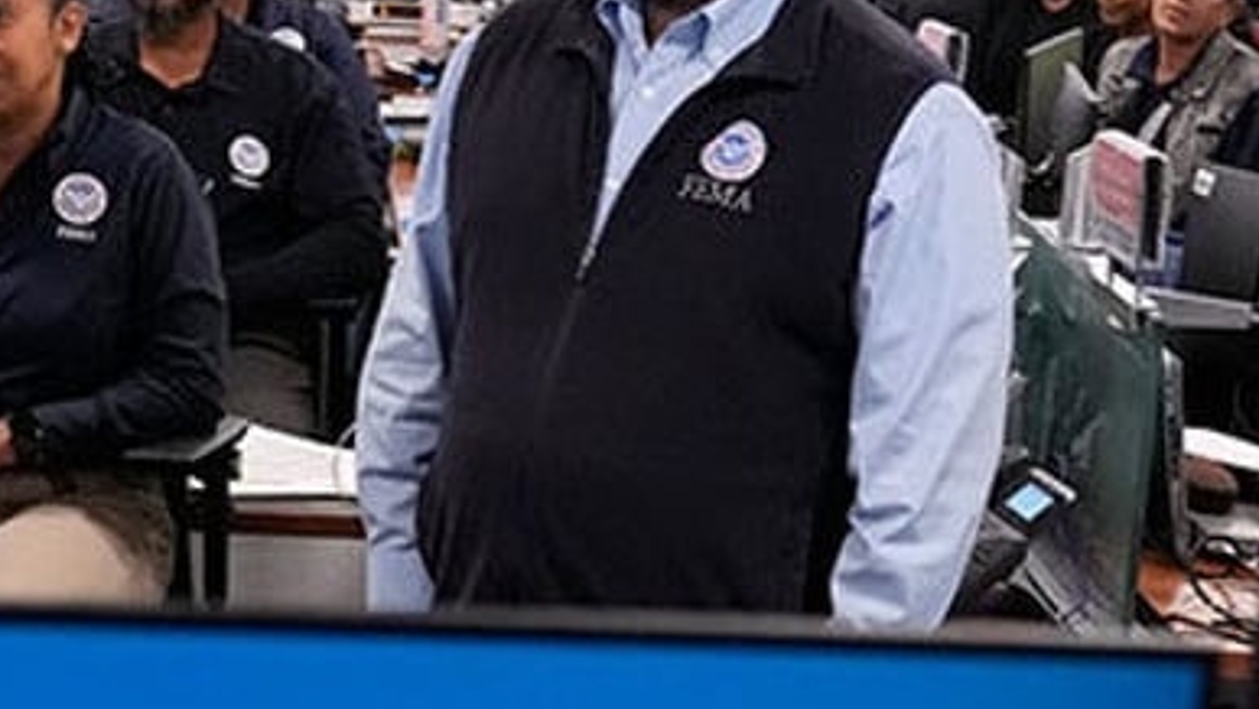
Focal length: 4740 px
**Question:** please estimate depth for the light blue collared shirt
**Answer:** 14.7 feet

**Question:** please estimate depth for the surface at column 697, row 105
**Answer:** 14.9 feet

**Question:** please estimate depth for the man in dark vest at pixel column 691, row 252
**Answer:** 14.8 feet

**Question:** please estimate depth for the surface at column 213, row 508
**Answer:** 20.6 feet

**Question:** please estimate depth for the surface at column 632, row 170
**Answer:** 14.9 feet

**Question:** please estimate depth for the surface at column 847, row 89
**Answer:** 14.8 feet

**Question:** Could you work out the distance between the surface at column 632, row 170 and the light blue collared shirt at pixel column 893, row 320?
**Answer:** 1.0 feet

